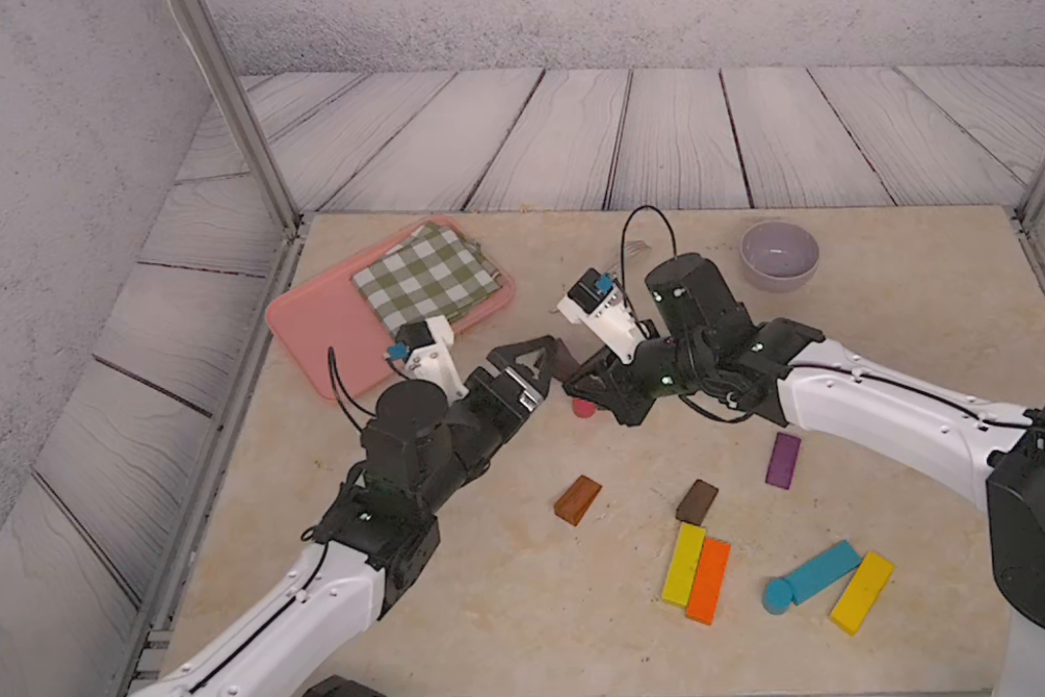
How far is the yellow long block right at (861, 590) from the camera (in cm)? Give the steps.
True span ~ 9.3 cm
Opposite edges: (842, 629), (880, 552)
Span in pixels = sqrt((880 - 842)**2 + (629 - 552)**2) = 86 px
Focal length ~ 790 px
Depth = focal length * true span / span in pixels = 790 * 9.3 / 86 = 85.4 cm
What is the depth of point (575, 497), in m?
0.923
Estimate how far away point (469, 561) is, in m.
0.891
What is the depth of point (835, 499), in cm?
93.1
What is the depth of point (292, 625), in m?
0.518
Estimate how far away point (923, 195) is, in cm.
125.6
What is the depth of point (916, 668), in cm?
81.4
